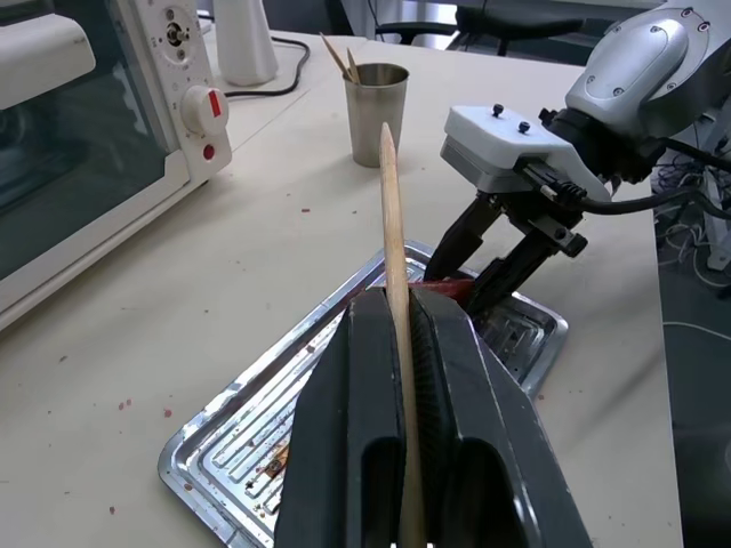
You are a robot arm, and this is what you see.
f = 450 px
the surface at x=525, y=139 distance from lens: 214 millimeters
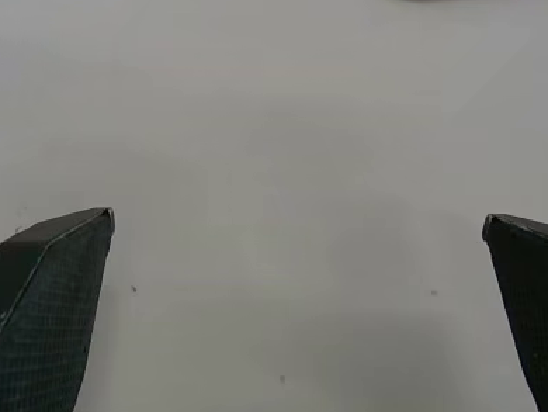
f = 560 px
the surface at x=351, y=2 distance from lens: 176 millimeters
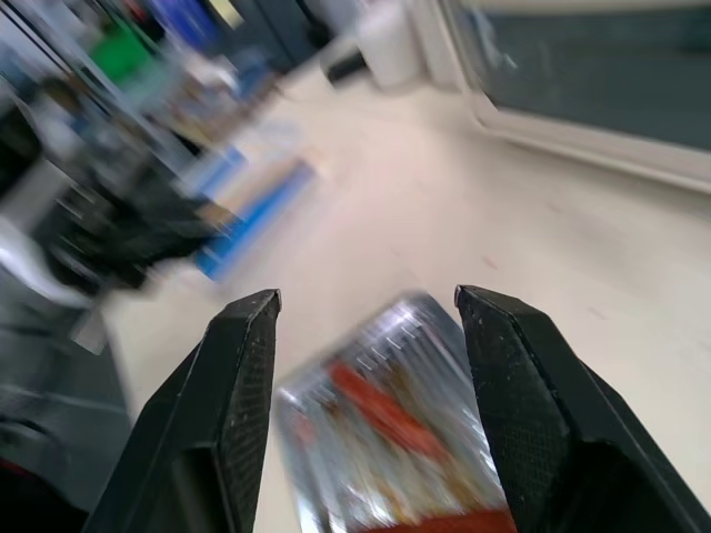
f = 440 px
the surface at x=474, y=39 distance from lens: 315 millimeters
